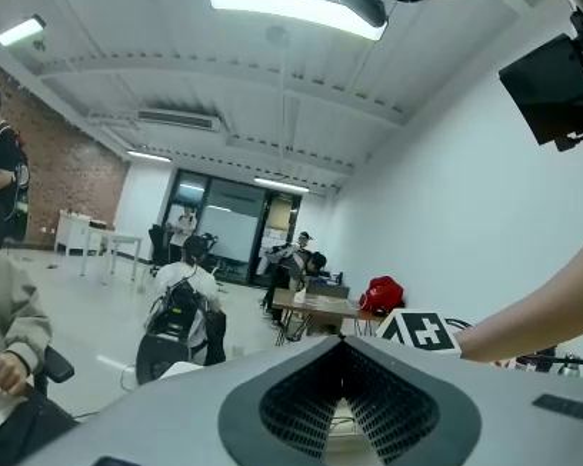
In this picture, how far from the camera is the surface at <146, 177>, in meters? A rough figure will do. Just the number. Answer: 4.63
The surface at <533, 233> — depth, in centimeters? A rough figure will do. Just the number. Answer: 58
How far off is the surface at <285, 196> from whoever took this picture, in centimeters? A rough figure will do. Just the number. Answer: 475
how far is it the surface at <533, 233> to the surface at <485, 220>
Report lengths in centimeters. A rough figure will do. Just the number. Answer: 31
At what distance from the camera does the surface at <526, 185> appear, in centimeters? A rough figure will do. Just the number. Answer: 64
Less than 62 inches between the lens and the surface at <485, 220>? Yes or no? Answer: Yes.
